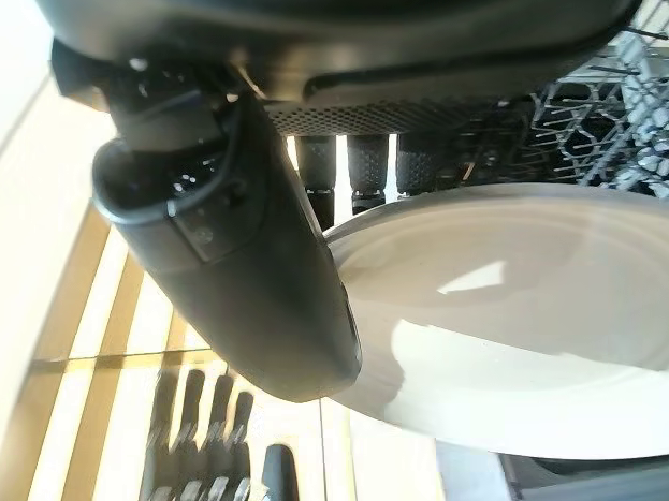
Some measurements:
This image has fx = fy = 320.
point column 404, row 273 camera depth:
12.1 cm
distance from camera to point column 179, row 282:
6.3 cm
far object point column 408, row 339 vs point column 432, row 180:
point column 408, row 339
